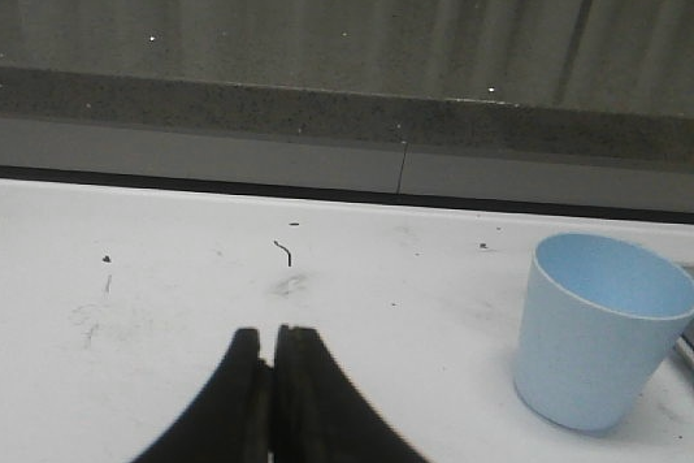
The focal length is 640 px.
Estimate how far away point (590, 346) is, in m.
0.31
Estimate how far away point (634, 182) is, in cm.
53.6
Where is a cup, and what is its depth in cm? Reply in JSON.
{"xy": [599, 330], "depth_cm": 30.0}
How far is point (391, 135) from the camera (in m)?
0.52
